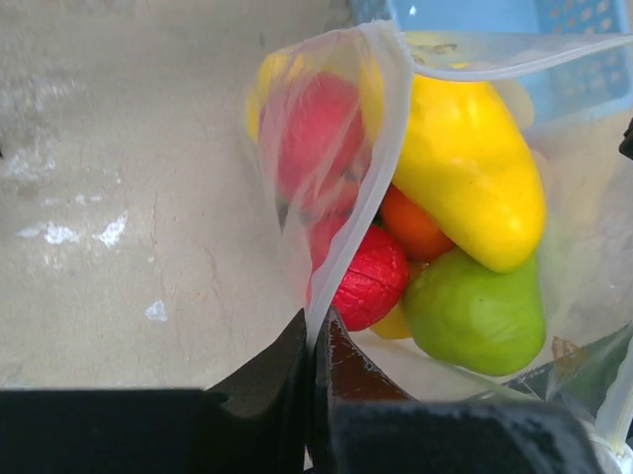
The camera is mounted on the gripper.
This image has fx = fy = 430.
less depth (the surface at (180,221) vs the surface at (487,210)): surface at (487,210)
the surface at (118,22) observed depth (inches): 12.7
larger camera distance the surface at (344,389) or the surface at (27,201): surface at (27,201)
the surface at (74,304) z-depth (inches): 12.9
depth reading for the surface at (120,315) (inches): 13.2
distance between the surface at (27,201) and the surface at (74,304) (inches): 3.2
